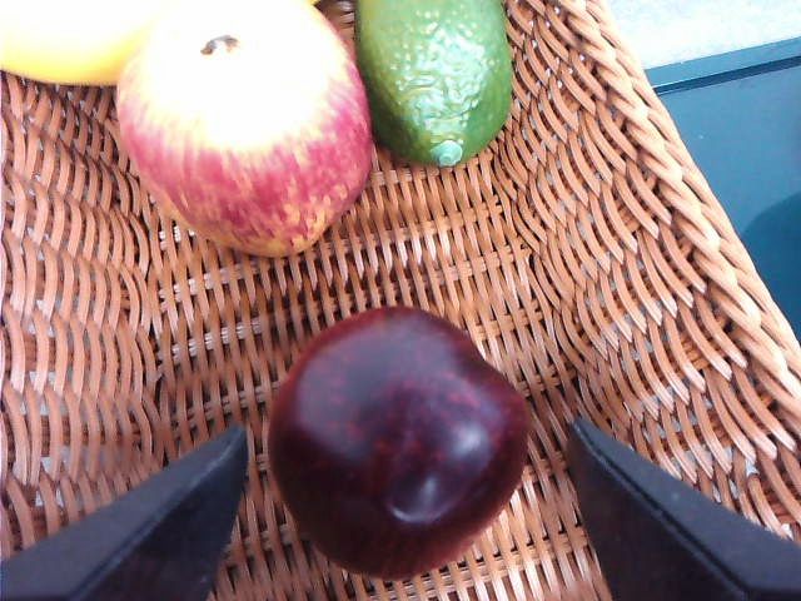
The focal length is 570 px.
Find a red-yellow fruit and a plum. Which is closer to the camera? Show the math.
Red-yellow fruit: pixel (244, 125), depth ~ 14.2 cm
Plum: pixel (398, 441), depth ~ 11.5 cm
Compare the depths: 11.5 < 14.2
Closer to the camera: plum
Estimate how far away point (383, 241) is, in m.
0.202
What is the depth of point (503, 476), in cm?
12.3
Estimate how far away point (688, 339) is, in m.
0.150
